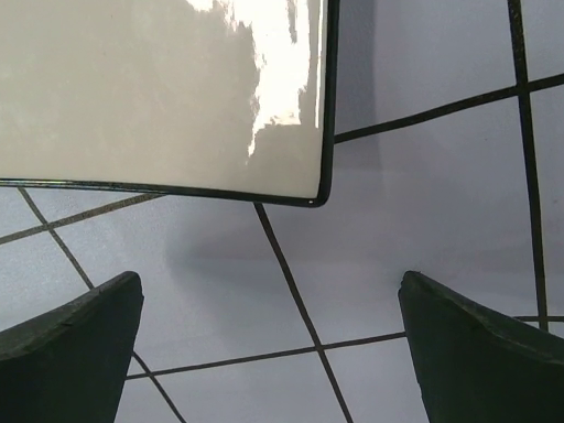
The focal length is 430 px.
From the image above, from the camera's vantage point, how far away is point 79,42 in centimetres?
12.0

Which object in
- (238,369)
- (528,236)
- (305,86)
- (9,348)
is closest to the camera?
(9,348)

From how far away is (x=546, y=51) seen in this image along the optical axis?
116 millimetres

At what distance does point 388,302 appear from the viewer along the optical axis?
0.162m

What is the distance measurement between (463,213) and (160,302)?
122 mm

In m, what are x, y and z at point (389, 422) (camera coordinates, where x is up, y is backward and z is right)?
(-0.098, -0.195, 0.050)

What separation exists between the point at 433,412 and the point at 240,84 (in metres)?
0.105

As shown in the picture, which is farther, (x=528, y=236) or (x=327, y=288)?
(x=327, y=288)

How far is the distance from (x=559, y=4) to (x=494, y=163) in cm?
4.3

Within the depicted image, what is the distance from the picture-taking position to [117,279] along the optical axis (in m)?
0.132

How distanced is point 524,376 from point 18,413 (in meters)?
0.091

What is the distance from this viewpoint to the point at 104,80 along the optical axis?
12.3 cm

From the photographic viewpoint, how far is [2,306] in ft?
0.627

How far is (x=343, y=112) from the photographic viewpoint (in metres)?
0.131

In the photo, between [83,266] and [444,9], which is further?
[83,266]

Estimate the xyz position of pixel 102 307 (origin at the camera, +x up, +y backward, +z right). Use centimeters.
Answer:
(-2.6, -11.2, -4.8)

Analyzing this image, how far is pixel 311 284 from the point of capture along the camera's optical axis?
16.3 cm

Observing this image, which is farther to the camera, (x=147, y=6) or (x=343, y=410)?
(x=343, y=410)

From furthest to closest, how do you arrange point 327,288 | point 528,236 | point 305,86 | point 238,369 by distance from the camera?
1. point 238,369
2. point 327,288
3. point 528,236
4. point 305,86

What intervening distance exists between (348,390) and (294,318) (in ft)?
0.153

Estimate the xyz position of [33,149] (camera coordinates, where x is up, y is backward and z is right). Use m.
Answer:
(0.019, -0.133, -0.078)

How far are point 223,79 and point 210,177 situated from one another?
0.027 metres

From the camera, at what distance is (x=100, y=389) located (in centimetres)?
10.9
